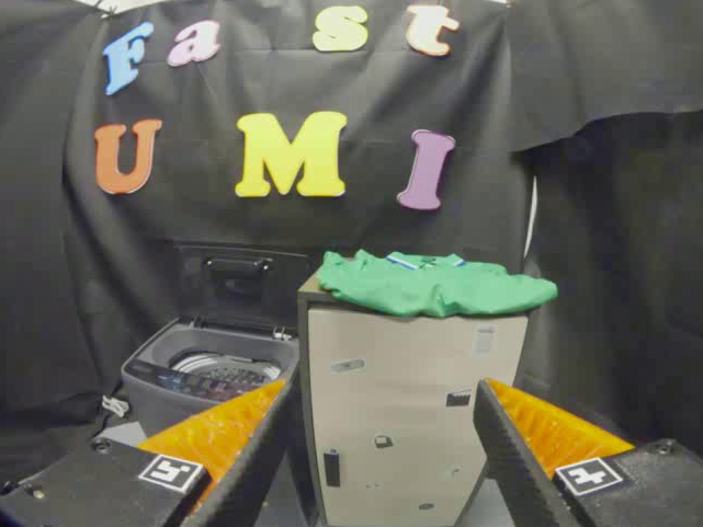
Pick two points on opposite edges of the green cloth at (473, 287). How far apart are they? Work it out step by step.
Real size ≈ 40.1 cm
Edges: (319, 280), (557, 291)
Size in pixels = sqrt((557 - 319)^2 + (291 - 280)^2) = 238 px
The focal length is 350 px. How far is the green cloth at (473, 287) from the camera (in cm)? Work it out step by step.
Distance = focal length * real size / size in pixels = 350 * 40.1 / 238 = 59.0 cm
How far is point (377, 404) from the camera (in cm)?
59.0
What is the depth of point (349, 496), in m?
0.664
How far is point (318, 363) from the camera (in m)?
0.565
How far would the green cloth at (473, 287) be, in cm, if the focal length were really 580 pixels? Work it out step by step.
Distance = focal length * real size / size in pixels = 580 * 40.1 / 238 = 97.7 cm
